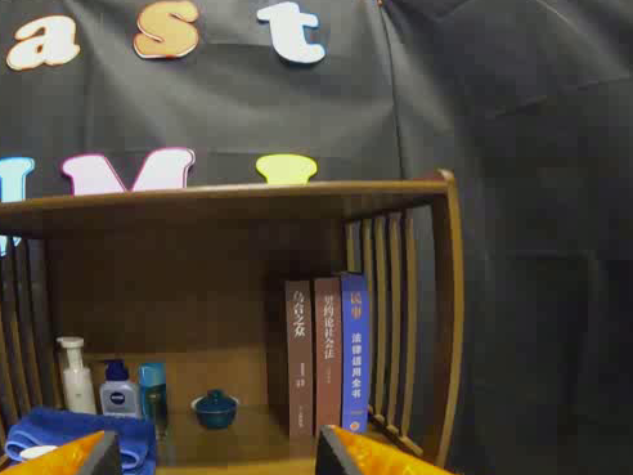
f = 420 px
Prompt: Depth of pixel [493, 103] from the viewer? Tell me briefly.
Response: Depth: 96.9 centimetres.

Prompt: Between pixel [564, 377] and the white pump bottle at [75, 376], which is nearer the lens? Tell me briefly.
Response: The white pump bottle at [75, 376], it seems.

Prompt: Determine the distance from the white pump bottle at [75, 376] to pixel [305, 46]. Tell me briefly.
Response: Close to 116.9 centimetres.

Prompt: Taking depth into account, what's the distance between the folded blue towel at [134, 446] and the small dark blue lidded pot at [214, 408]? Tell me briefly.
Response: Looks like 17.7 centimetres.

